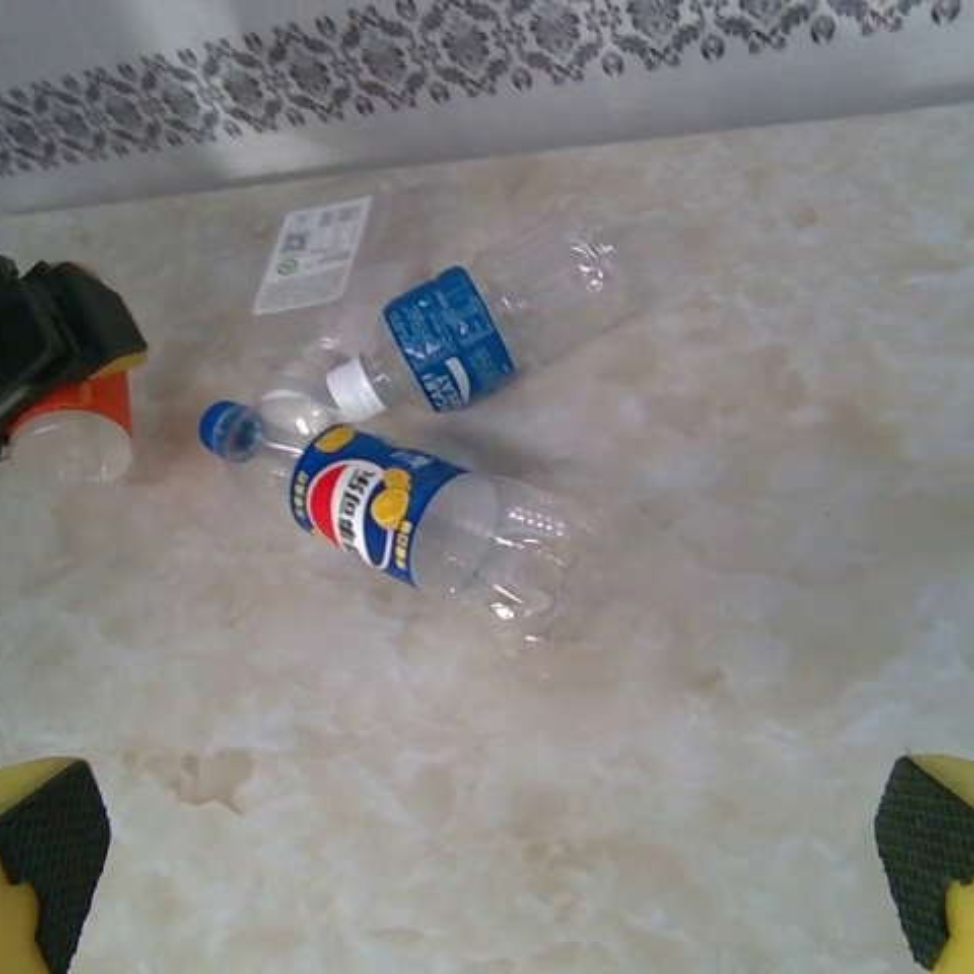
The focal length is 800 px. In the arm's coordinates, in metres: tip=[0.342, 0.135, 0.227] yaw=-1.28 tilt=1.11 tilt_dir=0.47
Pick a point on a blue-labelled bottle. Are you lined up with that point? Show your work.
Blue-labelled bottle: at (500, 315)
Spot straight below the gripper: (710, 968)
Offset right in the picture ≈ -0.052 m
Offset up in the picture ≈ 0.285 m
Picture right, in the arm's axes = (cos(yaw), sin(yaw)) = (cos(-1.28), sin(-1.28)) = (0.287, -0.958)
Picture up, in the arm's axes = (-sin(yaw), cos(yaw)) = (0.958, 0.287)
Move = offset right * picture right + offset up * picture up = -0.052 * (0.287, -0.958) + 0.285 * (0.958, 0.287) = (0.258, 0.132) m
Target = tip + move = (0.342, 0.135) + (0.258, 0.132) = (0.600, 0.267) m
Distance to move = sqrt(0.258^2 + 0.132^2) = 0.290 m
Lined up (within 0.02 m)? 0.290 >= 0.02, so no
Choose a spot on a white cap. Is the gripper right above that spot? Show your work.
White cap: at (356, 396)
Spot straight below the gripper: (710, 968)
Offset right in the picture ≈ -0.128 m
Offset up in the picture ≈ 0.249 m
Picture right, in the arm's axes = (cos(yaw), sin(yaw)) = (cos(-1.28), sin(-1.28)) = (0.287, -0.958)
Picture up, in the arm's axes = (-sin(yaw), cos(yaw)) = (0.958, 0.287)
Move = offset right * picture right + offset up * picture up = -0.128 * (0.287, -0.958) + 0.249 * (0.958, 0.287) = (0.202, 0.194) m
Target = tip + move = (0.342, 0.135) + (0.202, 0.194) = (0.544, 0.329) m
Distance to move = sqrt(0.202^2 + 0.194^2) = 0.280 m
Lined up (within 0.02 m)? 0.280 >= 0.02, so no
